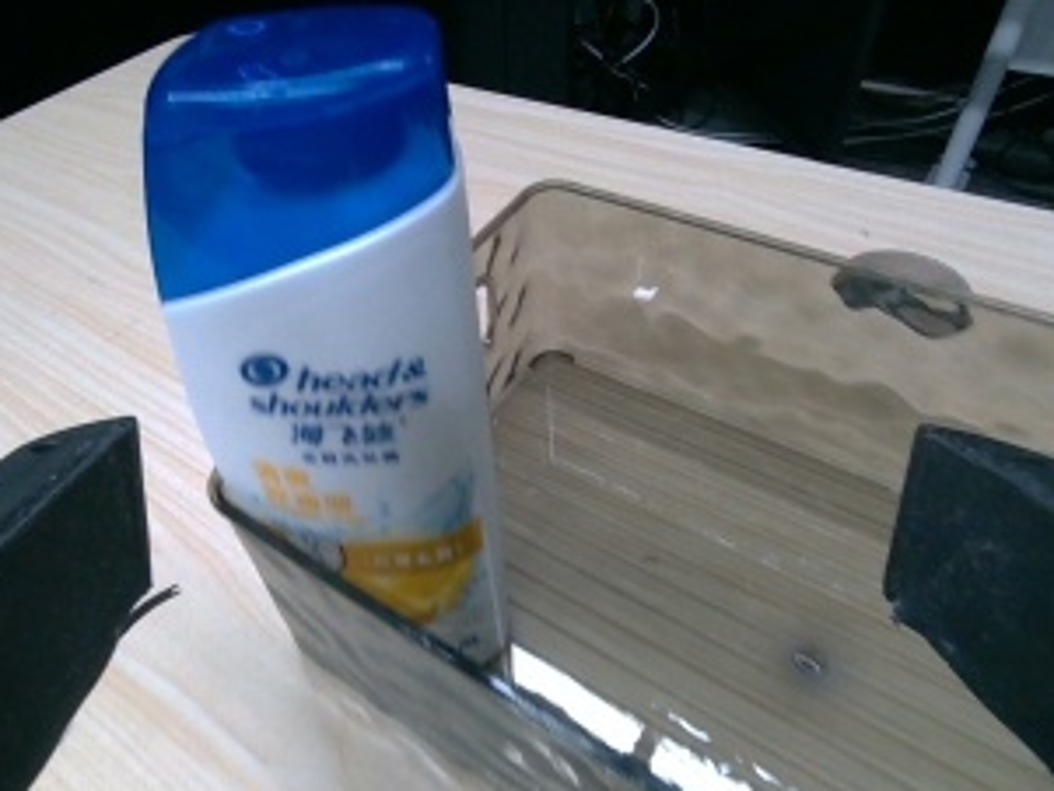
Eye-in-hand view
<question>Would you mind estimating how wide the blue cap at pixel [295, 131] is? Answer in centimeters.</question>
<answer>4.5 centimeters</answer>
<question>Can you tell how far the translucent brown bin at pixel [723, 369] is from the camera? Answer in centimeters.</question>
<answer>26.1 centimeters</answer>
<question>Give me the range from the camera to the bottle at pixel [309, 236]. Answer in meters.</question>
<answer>0.112 meters</answer>
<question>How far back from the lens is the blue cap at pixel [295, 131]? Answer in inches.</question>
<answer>4.1 inches</answer>
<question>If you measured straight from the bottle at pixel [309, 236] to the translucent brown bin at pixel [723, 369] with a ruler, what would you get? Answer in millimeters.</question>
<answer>189 millimeters</answer>
